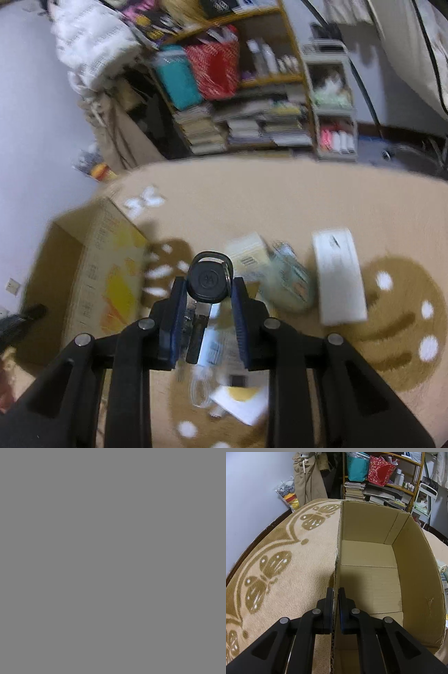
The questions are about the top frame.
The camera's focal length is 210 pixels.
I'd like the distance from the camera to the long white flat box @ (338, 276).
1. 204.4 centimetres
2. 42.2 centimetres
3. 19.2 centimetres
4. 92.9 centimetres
3
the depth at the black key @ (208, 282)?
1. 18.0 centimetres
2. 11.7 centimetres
2
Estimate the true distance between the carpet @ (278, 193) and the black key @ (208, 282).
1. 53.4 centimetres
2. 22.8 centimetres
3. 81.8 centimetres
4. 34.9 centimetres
2
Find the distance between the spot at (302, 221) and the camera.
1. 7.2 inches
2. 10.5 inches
2
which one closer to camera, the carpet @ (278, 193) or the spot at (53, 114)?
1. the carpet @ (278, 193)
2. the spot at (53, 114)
1
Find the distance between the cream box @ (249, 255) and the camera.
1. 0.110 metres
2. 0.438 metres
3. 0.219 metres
3
